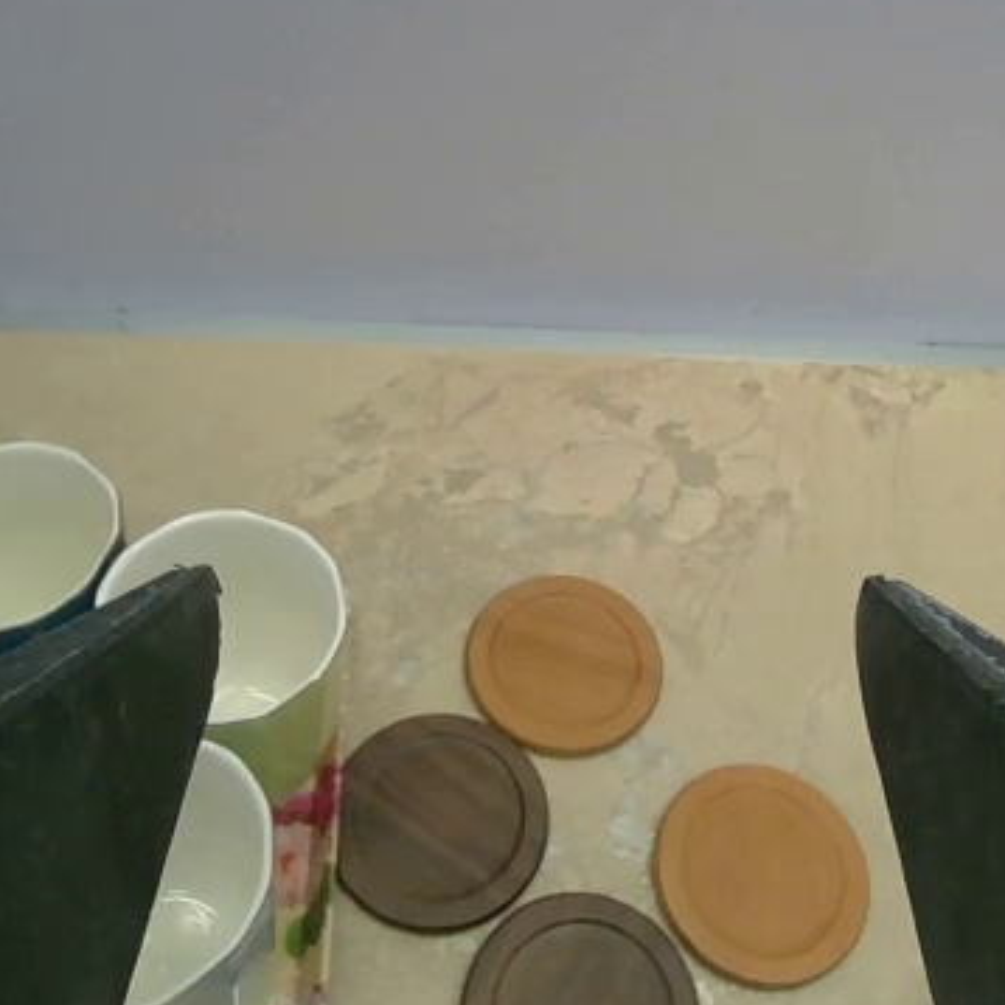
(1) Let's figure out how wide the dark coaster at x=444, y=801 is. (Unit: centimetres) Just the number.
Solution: 8.2
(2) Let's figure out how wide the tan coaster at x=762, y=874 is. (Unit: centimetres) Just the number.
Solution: 8.9
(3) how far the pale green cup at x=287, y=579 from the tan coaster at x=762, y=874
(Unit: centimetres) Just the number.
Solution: 22.7
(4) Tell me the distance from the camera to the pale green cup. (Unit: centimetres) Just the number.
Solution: 40.3
